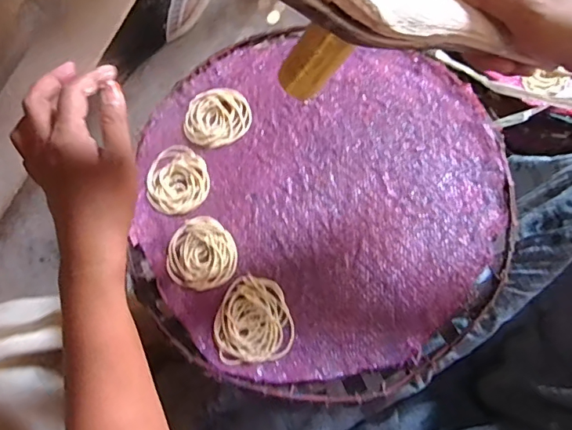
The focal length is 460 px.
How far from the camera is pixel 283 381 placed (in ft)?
1.36

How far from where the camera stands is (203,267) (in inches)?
17.70

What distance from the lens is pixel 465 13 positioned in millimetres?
279

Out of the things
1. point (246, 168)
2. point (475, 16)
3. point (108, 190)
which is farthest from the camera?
point (246, 168)

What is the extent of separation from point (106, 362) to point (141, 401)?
0.131ft

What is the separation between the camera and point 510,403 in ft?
1.62

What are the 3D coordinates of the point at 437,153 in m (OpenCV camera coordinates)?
(0.153, -0.062, 0.470)

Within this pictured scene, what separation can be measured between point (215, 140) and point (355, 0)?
268 mm

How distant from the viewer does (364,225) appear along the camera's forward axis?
457 millimetres

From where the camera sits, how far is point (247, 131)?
1.616 ft

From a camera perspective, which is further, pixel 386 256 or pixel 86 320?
pixel 386 256

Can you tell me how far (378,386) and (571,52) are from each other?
296 millimetres

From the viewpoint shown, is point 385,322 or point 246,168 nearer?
point 385,322

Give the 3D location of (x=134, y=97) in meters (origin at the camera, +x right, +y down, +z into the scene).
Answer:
(-0.312, -0.241, 0.956)

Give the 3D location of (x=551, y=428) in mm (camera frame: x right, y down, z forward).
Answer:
(256, 205, 448)

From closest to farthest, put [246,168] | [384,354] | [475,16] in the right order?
[475,16] → [384,354] → [246,168]

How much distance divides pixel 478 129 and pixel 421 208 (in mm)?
101

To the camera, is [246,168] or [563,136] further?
[563,136]

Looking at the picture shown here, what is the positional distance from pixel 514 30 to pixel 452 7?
4.5cm

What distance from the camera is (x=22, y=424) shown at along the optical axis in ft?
1.55

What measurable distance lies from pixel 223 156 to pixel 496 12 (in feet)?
0.95

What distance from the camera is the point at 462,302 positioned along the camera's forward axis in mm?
424

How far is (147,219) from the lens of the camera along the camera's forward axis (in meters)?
0.47
